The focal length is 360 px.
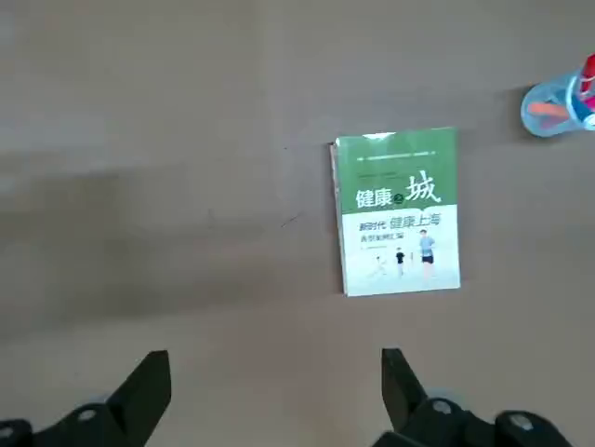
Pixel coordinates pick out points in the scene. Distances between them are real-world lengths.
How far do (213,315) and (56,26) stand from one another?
504 mm

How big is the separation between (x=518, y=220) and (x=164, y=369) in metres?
0.602

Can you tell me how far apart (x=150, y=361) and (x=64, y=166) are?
0.535m

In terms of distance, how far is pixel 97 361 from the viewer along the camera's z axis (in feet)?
1.980

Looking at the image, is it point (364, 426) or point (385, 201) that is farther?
point (364, 426)

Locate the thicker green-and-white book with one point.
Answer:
(397, 210)

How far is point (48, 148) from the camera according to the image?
0.560 meters

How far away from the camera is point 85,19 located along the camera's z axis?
1.765ft

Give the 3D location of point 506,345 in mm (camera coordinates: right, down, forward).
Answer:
(351, 203, 604)

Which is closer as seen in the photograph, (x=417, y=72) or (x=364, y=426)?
(x=417, y=72)

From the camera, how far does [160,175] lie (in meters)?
0.567

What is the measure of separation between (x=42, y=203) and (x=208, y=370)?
38.2cm

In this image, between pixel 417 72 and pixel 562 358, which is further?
pixel 562 358

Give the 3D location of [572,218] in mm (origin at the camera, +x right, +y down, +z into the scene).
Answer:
(444, -11, 580)

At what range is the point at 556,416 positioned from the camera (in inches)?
24.38

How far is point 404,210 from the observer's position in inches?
21.03

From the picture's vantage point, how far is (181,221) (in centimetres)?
57.7

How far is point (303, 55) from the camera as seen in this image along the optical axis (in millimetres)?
547
